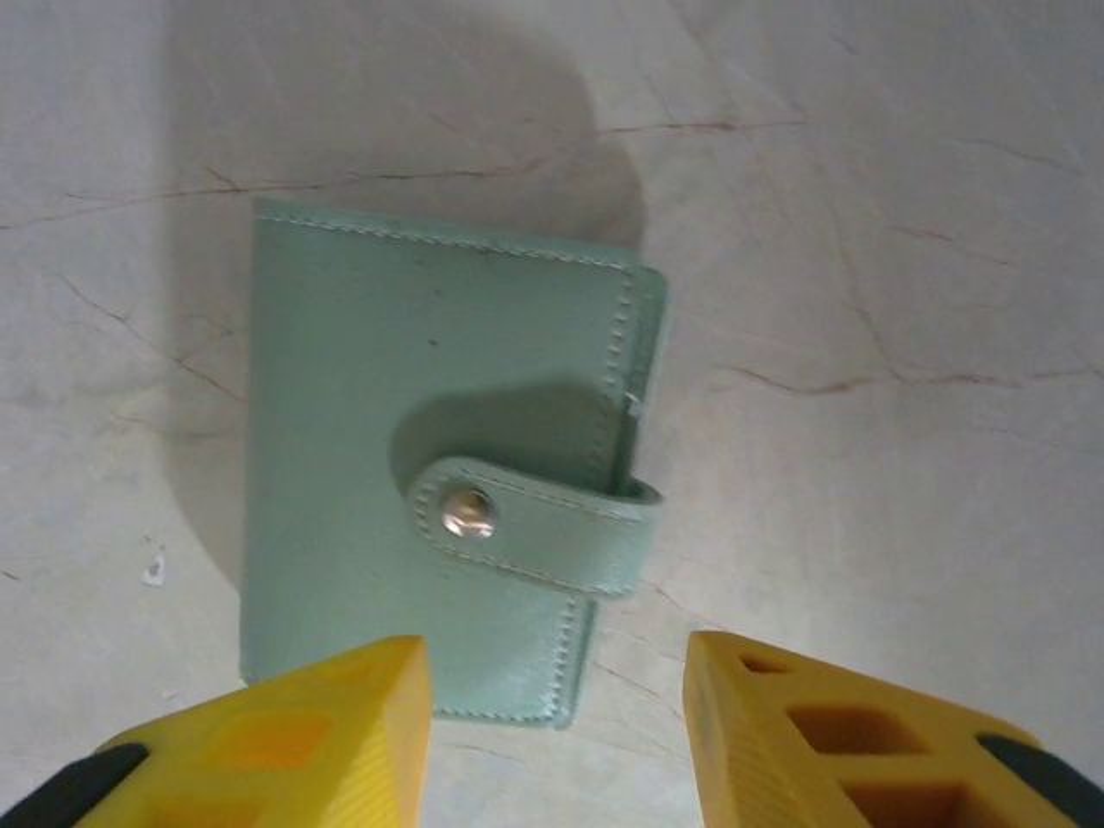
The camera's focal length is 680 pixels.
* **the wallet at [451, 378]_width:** 8 centimeters
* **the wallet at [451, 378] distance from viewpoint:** 13 centimeters
